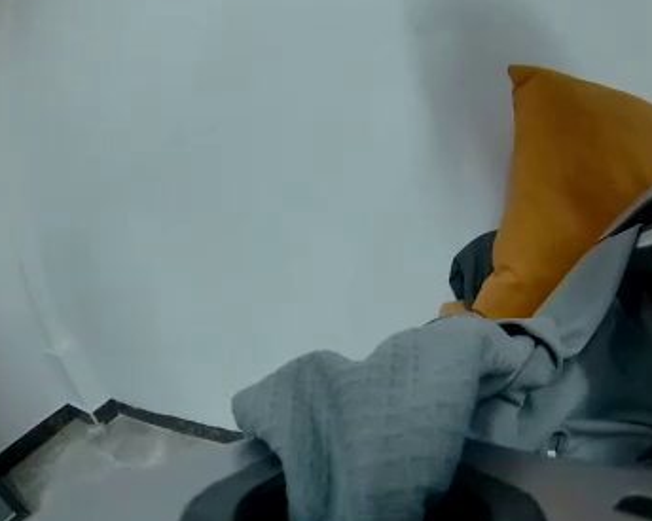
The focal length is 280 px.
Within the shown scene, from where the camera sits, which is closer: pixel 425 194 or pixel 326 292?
pixel 425 194

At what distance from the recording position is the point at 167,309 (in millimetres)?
867

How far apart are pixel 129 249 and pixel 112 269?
0.162 m

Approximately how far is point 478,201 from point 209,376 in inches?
36.99

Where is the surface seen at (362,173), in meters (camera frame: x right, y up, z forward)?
(0.072, 0.174, 0.552)

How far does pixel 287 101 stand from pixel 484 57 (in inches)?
15.55

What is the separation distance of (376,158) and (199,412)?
1.086 metres

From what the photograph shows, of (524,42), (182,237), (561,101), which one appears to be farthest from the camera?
(182,237)

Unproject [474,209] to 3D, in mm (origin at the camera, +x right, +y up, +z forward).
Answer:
(283, 101, 503)

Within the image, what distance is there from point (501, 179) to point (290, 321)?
22.53 inches

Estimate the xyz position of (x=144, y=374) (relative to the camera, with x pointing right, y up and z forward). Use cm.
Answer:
(-76.4, -46.7, 104.8)

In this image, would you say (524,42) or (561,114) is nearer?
(561,114)

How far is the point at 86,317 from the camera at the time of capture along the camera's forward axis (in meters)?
1.104

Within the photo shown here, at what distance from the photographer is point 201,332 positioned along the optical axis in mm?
841

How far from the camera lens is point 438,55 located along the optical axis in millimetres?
445

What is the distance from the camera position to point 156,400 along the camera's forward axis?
3.590 feet

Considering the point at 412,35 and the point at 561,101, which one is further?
the point at 412,35

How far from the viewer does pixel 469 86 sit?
0.444m

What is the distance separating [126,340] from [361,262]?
1034 millimetres

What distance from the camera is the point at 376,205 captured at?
56.1 cm

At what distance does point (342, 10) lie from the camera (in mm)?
471

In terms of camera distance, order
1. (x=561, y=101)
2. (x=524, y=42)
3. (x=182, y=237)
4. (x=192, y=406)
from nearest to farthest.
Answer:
1. (x=561, y=101)
2. (x=524, y=42)
3. (x=182, y=237)
4. (x=192, y=406)

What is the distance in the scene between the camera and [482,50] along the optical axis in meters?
0.416
